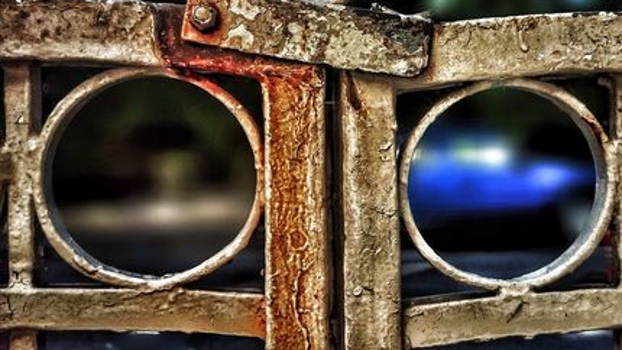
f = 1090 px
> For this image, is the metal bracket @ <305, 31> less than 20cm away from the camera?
No.
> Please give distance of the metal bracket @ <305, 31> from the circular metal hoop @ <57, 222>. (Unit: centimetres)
About 16cm.
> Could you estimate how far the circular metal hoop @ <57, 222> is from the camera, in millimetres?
About 564mm.
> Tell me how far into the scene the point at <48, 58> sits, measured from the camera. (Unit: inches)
About 21in.
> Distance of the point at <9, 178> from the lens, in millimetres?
About 546mm.
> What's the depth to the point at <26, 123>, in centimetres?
About 55cm.
